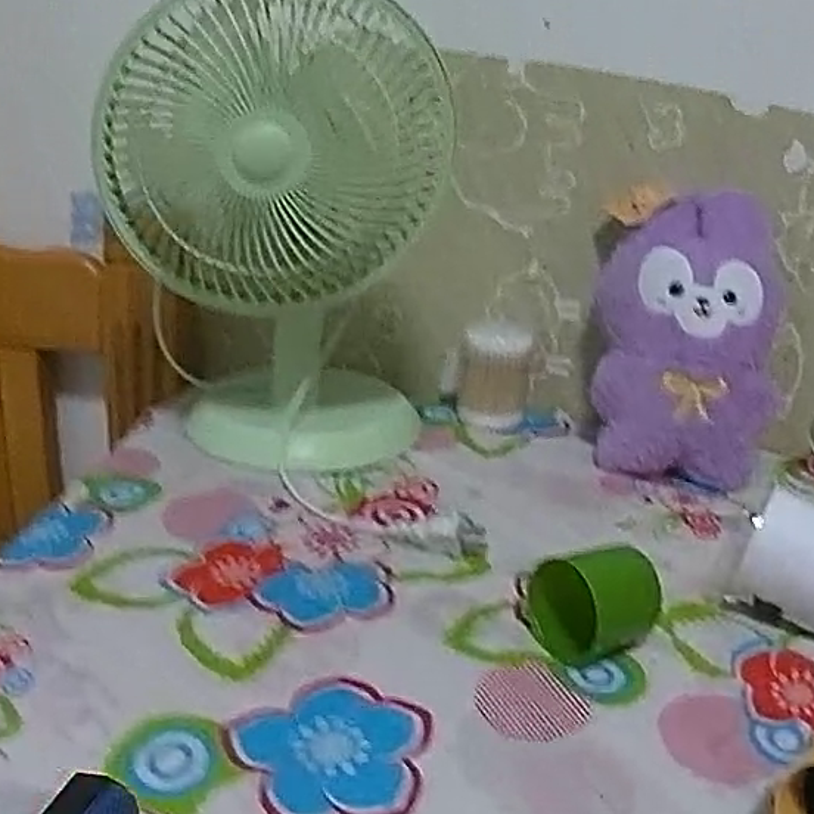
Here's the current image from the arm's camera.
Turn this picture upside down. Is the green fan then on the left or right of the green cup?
right
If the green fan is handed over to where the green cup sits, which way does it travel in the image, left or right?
right
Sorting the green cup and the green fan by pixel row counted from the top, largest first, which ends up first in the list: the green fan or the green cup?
the green cup
